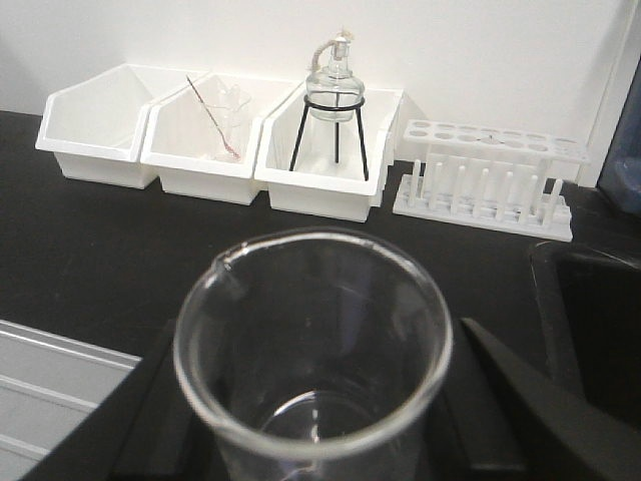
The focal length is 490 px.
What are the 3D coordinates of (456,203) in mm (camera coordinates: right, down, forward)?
(175, -24, 643)

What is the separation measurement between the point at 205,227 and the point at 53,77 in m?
0.51

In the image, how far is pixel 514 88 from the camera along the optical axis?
2.295 feet

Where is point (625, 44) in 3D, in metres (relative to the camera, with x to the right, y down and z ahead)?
(0.386, -0.226, 0.633)

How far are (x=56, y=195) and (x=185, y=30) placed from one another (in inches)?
12.61

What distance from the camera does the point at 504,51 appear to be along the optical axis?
2.227ft

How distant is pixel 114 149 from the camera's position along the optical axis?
0.65 meters

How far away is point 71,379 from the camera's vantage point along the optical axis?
407 millimetres

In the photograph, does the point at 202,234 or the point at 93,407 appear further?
the point at 202,234

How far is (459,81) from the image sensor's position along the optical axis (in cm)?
71.4

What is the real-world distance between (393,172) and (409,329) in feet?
2.16

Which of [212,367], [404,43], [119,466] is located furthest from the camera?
[404,43]

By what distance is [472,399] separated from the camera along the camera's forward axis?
8.8cm

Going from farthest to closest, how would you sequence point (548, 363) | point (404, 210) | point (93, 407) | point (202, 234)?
point (404, 210)
point (202, 234)
point (548, 363)
point (93, 407)

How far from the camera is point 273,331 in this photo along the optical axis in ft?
0.40

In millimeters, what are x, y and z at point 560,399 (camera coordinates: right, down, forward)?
(38, 28, 79)

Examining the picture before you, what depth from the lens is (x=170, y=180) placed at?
671mm

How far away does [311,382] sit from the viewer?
5.39 inches

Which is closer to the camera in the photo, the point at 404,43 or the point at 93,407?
the point at 93,407

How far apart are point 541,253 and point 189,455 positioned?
0.58 meters

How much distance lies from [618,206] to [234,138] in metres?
0.54

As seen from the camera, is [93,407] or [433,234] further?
[433,234]

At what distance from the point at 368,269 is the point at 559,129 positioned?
2.286ft
